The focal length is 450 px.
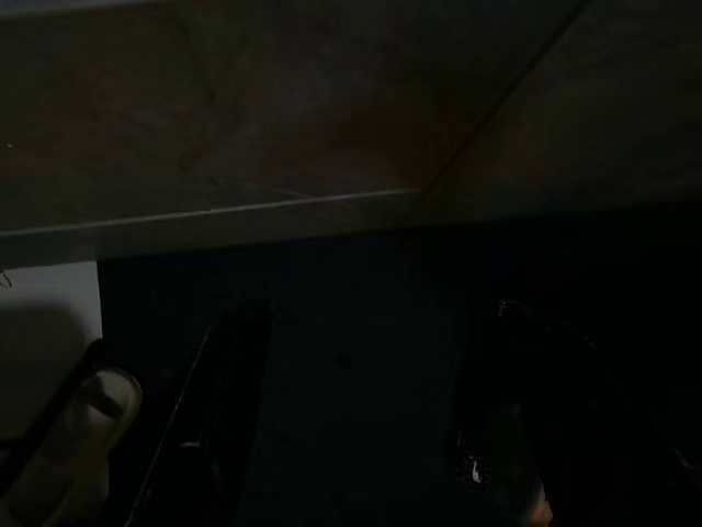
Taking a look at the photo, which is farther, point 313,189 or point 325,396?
point 325,396

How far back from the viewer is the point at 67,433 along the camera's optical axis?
607 millimetres

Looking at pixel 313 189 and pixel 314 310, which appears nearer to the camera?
pixel 313 189

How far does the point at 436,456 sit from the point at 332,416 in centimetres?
16.3

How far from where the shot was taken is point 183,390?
0.078m

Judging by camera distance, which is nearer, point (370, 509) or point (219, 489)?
point (219, 489)

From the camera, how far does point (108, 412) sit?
0.630 metres

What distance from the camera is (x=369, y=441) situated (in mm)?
658

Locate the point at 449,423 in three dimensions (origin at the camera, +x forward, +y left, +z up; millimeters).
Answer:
(663, -146, -243)

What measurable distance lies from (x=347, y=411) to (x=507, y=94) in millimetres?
515

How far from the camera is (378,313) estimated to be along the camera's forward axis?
66.9 cm

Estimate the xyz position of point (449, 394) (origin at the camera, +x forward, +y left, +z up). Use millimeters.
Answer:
(664, -146, -200)

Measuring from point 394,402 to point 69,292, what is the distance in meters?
0.512

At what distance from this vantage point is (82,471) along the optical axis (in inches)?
24.29

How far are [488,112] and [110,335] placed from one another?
24.30 inches

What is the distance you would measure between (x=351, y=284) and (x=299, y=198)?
0.806 feet

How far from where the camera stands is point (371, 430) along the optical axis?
2.162 feet

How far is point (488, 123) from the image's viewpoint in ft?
1.041

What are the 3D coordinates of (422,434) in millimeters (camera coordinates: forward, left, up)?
(660, -106, -257)

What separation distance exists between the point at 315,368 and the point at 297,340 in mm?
48

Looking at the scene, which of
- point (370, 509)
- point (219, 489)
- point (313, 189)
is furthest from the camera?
point (370, 509)

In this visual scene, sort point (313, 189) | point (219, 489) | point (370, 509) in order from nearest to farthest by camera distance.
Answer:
point (219, 489), point (313, 189), point (370, 509)

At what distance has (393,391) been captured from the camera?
66.3 cm
